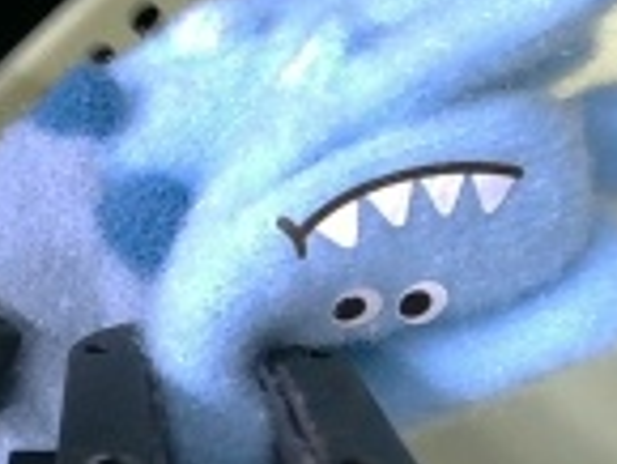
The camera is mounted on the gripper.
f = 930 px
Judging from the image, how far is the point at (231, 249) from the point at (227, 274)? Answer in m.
approximately 0.002 meters
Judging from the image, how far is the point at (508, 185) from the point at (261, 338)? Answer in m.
approximately 0.025 meters
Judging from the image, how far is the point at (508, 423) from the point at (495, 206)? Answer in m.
approximately 0.144 meters
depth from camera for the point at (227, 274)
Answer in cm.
approximately 8.5 centimeters
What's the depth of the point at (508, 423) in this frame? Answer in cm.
approximately 22.0 centimeters
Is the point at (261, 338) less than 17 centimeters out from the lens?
yes
